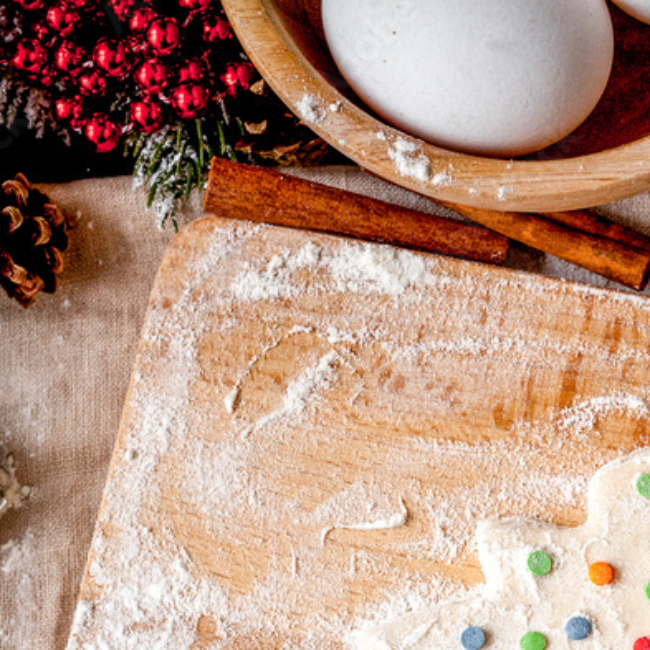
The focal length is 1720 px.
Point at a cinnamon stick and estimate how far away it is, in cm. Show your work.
Location: (341, 214)
Edge pixels: (209, 184), (506, 250)
Apparent span = √((506 − 209)² + (250 − 184)²) = 304 px
Real span ≈ 6.8 cm
Depth = focal length × real span / apparent span = 1720 × 6.8 / 304 = 38.5 cm
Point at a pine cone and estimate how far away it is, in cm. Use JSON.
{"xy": [12, 238], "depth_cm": 38.8}
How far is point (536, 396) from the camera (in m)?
0.38
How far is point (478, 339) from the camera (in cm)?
37.7
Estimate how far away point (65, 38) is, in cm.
37.1
